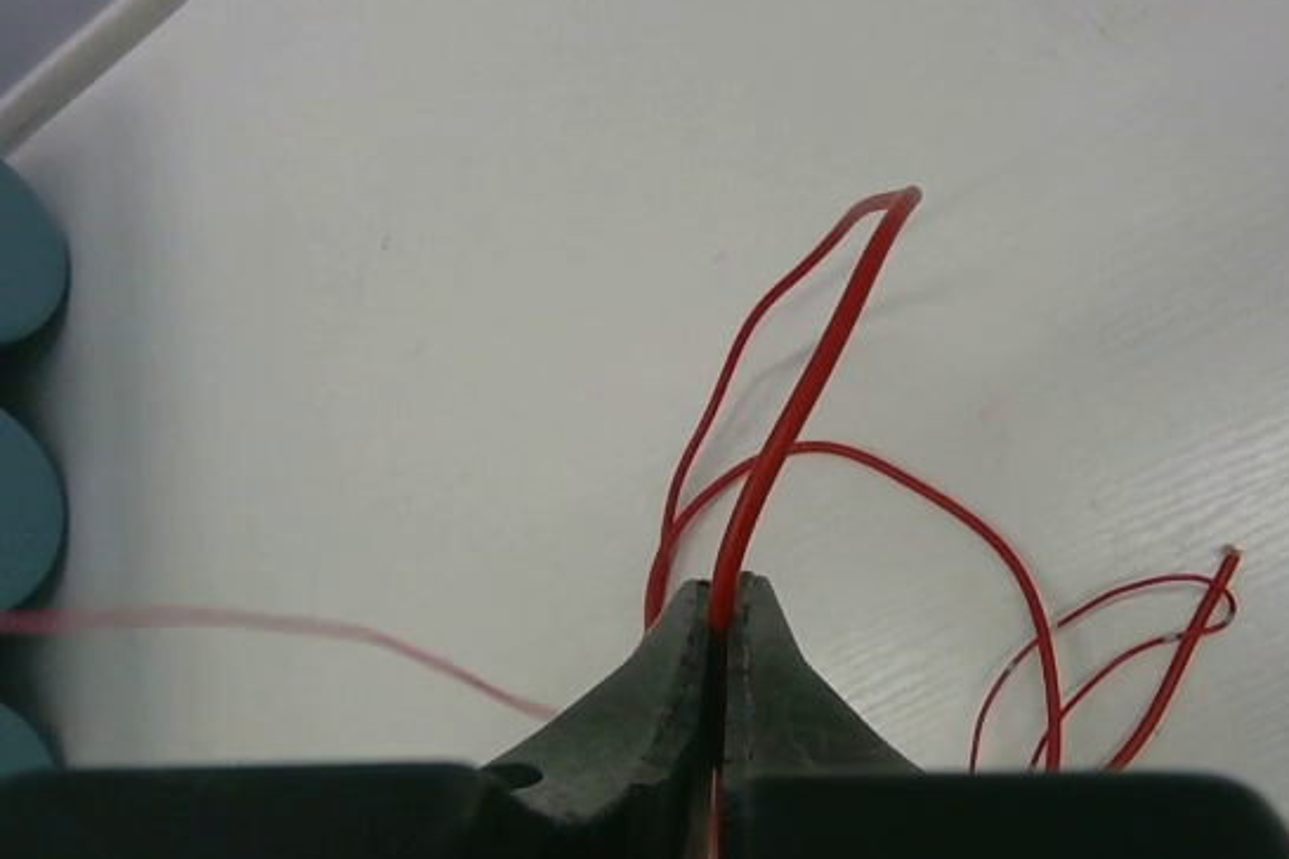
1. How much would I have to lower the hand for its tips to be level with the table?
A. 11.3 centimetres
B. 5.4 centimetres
A. 11.3 centimetres
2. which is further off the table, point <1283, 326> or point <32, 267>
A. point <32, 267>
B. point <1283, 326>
A. point <32, 267>
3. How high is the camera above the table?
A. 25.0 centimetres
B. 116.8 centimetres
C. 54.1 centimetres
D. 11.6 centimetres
A. 25.0 centimetres
